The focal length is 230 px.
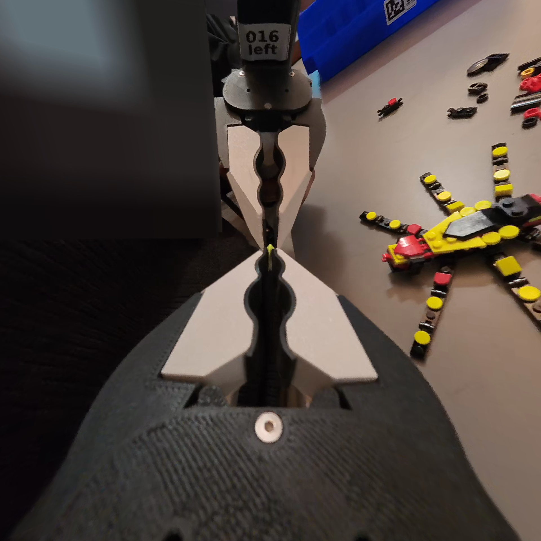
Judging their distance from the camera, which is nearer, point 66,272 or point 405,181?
point 66,272

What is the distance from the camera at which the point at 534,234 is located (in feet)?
0.433

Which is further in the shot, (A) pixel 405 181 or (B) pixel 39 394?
(A) pixel 405 181

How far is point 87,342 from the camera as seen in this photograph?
0.446 feet

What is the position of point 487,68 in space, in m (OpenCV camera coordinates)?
(0.211, -0.196, 0.221)

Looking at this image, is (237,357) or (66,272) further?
(66,272)

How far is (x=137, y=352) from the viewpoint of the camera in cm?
7.1

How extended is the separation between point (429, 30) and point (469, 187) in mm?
307

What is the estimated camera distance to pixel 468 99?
218mm

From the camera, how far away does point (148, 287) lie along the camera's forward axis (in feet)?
0.642

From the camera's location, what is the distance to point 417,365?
140mm

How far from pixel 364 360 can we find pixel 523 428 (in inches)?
4.22

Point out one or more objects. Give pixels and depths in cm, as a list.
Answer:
- blue bin (351,35): 36.9 cm
- table (479,394): 11.9 cm

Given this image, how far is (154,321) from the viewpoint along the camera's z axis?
7.44 inches

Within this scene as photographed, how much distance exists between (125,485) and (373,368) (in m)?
0.063

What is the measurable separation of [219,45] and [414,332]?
1.047 meters

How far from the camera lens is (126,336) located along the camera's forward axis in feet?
0.528

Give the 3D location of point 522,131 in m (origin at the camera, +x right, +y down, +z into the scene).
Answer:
(0.192, -0.106, 0.173)
